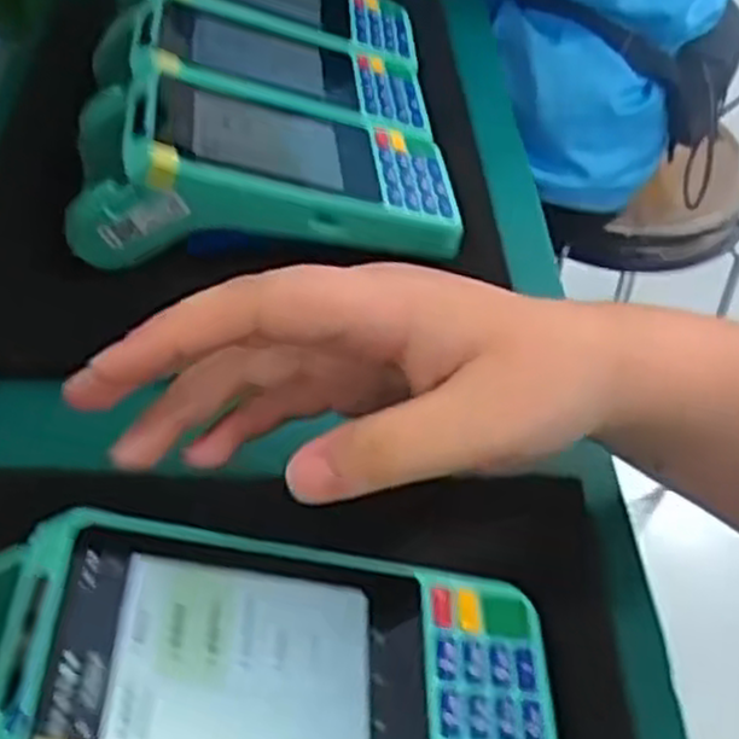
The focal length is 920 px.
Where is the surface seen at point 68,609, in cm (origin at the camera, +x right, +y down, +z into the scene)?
(-7.6, 6.1, 23.4)

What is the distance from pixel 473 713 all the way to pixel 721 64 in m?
0.804

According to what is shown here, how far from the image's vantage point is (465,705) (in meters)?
0.251

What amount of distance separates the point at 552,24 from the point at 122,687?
0.724 m

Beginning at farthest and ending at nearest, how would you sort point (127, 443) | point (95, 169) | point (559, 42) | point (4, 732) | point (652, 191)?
1. point (652, 191)
2. point (559, 42)
3. point (95, 169)
4. point (127, 443)
5. point (4, 732)

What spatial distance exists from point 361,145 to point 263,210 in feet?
0.256

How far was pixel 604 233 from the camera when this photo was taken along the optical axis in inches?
37.91

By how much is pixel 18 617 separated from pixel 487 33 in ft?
2.151

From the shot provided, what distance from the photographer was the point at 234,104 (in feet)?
1.419

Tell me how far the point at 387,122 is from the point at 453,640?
282 mm

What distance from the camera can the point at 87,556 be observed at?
0.244 meters

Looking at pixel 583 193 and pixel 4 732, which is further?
pixel 583 193

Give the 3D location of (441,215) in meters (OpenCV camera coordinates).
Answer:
(0.033, -0.070, 0.418)

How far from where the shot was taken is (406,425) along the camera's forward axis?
0.240m

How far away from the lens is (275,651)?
245 mm

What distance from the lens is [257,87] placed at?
442 millimetres

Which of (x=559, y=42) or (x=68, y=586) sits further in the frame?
(x=559, y=42)

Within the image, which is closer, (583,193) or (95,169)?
(95,169)

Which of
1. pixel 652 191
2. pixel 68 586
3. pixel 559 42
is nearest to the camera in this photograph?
pixel 68 586

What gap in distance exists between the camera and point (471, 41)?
0.757m

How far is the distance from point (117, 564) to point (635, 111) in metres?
0.724

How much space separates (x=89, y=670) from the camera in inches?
8.84

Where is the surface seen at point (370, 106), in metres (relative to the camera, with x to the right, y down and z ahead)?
(0.000, -0.133, 0.467)
